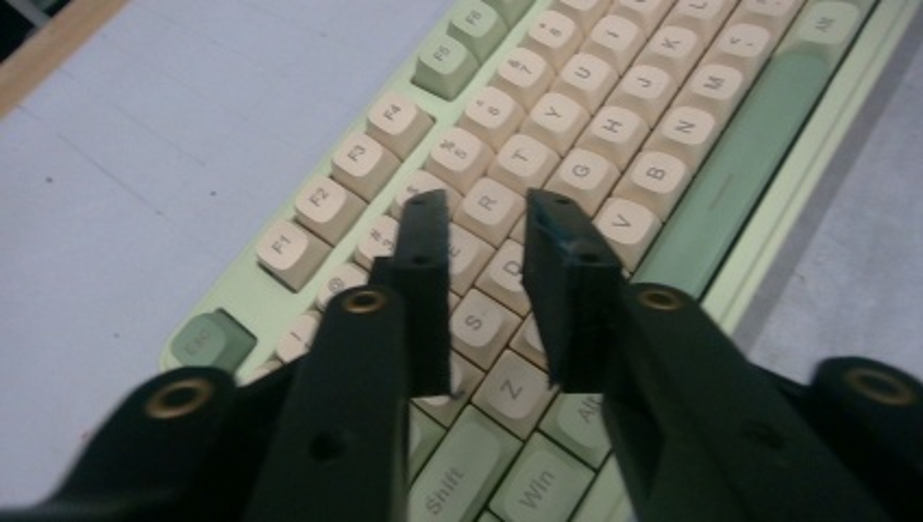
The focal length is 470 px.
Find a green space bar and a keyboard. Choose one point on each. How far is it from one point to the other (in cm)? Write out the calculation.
Green space bar: at (699, 231), depth ≈ 13.1 cm
Keyboard: at (658, 107), depth ≈ 15.0 cm
Difference across the image ≈ 4.1 cm
Depth difference = 15.0 - 13.1 = 1.9 cm
Distance = sqrt(difference across the image^2 + depth difference^2) = sqrt(4.1^2 + 1.9^2) = 4.5 cm
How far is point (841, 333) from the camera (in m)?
0.138
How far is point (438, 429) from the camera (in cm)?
12.6
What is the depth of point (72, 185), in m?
0.239
